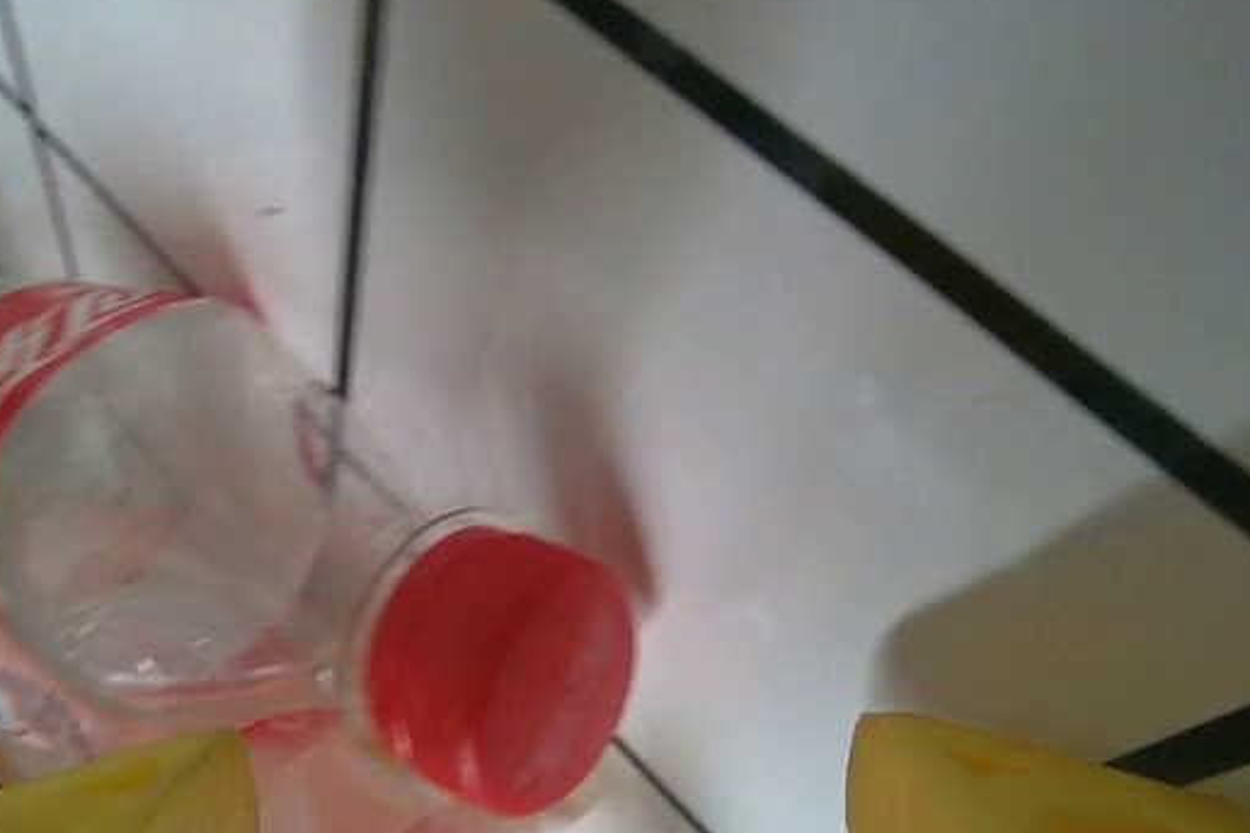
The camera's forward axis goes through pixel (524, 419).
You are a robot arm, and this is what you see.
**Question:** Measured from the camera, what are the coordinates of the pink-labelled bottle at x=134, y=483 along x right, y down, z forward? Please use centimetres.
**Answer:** -5.5, 0.9, 13.5

